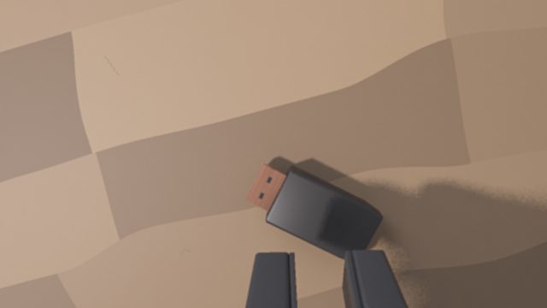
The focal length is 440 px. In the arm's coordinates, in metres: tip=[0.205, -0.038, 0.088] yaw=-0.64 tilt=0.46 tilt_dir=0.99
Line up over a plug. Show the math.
Plug: at (315, 210)
Where the gripper would land: (314, 236)
Gap right in the picture: about 0.000 m
Gap up in the picture: about 0.010 m
Picture right, in the arm's axes = (cos(yaw), sin(yaw)) = (cos(-0.64), sin(-0.64)) = (0.802, -0.597)
Picture up, in the arm's axes = (-sin(yaw), cos(yaw)) = (0.597, 0.802)
Move = gap right * picture right + gap up * picture up = 0.000 * (0.802, -0.597) + 0.010 * (0.597, 0.802) = (0.006, 0.008) m
Target = tip + move = (0.205, -0.038) + (0.006, 0.008) = (0.211, -0.030) m
Length of the move = sqrt(0.006^2 + 0.008^2) = 0.010 m
Lined up before the move (within 0.02 m)? 0.010 < 0.02, so yes
